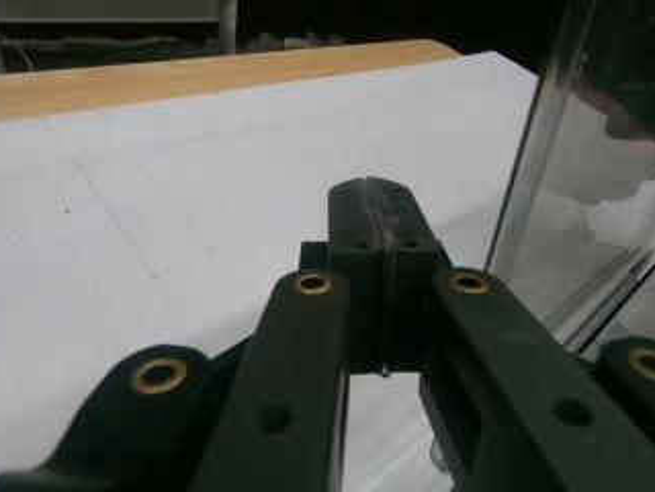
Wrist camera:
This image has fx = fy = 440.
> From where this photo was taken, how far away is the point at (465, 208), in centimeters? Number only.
30.3
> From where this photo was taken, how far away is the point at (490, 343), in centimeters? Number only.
6.3
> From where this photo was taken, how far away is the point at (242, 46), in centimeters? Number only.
159.9
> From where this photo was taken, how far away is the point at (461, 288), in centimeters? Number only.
7.6
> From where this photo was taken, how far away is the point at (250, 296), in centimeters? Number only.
21.2
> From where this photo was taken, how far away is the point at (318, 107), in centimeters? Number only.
36.3
